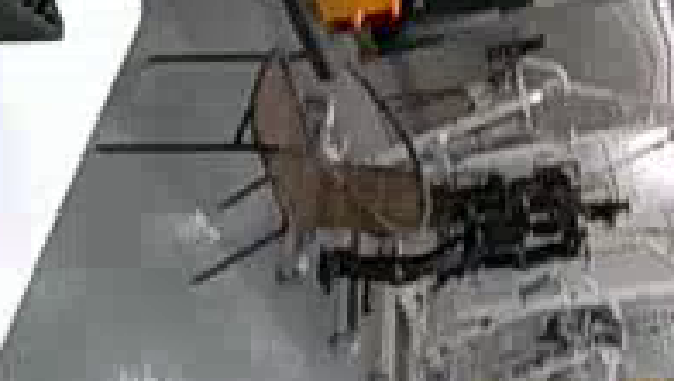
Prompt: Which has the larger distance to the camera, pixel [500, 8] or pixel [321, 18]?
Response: pixel [500, 8]

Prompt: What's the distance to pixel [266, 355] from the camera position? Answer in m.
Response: 2.8 m

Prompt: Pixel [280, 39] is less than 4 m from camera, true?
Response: yes

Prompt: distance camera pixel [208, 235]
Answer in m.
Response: 2.5 m

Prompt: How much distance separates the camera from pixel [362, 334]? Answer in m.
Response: 3.9 m

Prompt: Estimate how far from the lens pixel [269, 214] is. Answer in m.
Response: 3.0 m

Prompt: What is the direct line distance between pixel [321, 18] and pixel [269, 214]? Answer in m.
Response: 1.6 m

